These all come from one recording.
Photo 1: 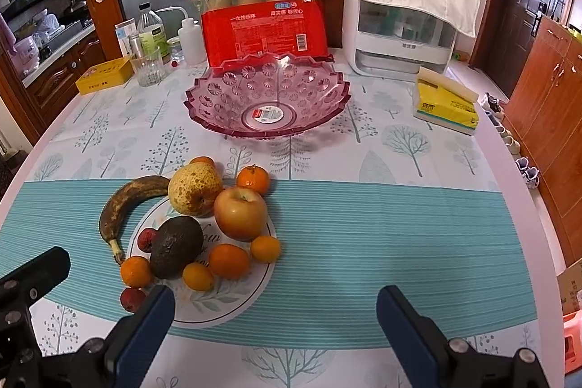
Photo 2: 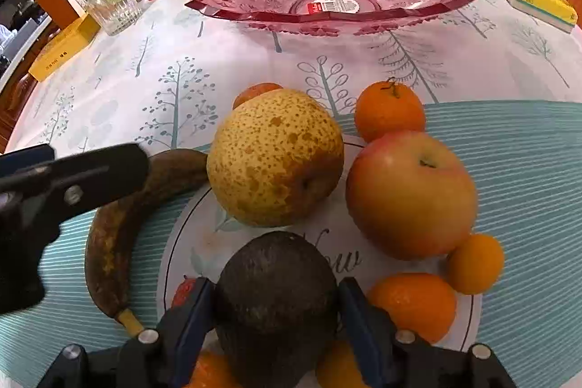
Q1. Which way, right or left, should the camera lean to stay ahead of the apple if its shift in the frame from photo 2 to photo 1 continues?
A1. left

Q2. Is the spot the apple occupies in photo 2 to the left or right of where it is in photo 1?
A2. right

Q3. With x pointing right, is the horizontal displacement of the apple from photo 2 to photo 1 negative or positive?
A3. negative

